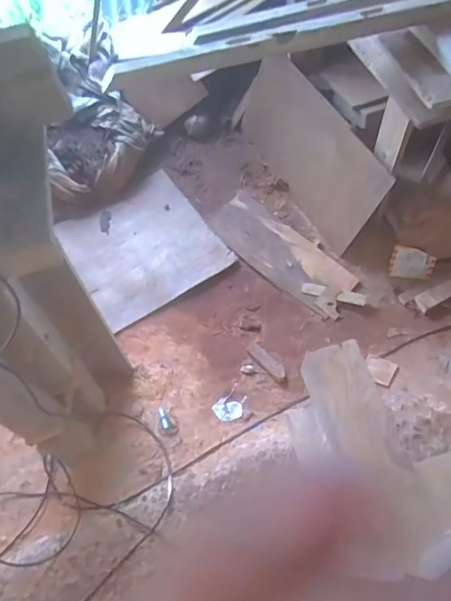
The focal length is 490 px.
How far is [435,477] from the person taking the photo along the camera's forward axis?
80.2 centimetres

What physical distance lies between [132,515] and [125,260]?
0.860m

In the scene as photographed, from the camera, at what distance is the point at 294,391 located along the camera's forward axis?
60.24 inches

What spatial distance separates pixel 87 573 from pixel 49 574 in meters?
0.096

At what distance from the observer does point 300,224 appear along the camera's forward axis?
1.835 metres

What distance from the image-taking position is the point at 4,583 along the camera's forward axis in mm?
1210

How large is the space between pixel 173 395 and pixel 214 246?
22.52 inches

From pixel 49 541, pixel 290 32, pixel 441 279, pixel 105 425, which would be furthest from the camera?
pixel 441 279

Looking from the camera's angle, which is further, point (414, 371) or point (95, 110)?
point (95, 110)

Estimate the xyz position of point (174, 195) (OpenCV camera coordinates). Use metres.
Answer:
(-0.199, -0.407, 1.906)

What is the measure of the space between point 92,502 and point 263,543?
18.35 inches

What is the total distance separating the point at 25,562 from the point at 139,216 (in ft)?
3.925

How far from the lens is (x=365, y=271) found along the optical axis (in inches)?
67.95

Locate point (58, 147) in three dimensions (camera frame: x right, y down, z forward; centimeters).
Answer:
(-62.2, -57.0, 182.9)

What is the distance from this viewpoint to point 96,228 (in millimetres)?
1846

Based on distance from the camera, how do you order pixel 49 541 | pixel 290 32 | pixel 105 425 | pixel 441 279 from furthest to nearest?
pixel 441 279 → pixel 105 425 → pixel 49 541 → pixel 290 32

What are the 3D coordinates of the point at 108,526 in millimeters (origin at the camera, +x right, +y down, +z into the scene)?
(-301, 580, 1260)

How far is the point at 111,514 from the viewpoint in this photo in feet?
4.200

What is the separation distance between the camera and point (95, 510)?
1.299 m

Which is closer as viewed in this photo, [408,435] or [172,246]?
[408,435]

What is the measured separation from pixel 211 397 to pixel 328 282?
1.874ft

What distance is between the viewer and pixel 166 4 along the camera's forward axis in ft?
7.251

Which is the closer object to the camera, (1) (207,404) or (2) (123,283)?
(1) (207,404)
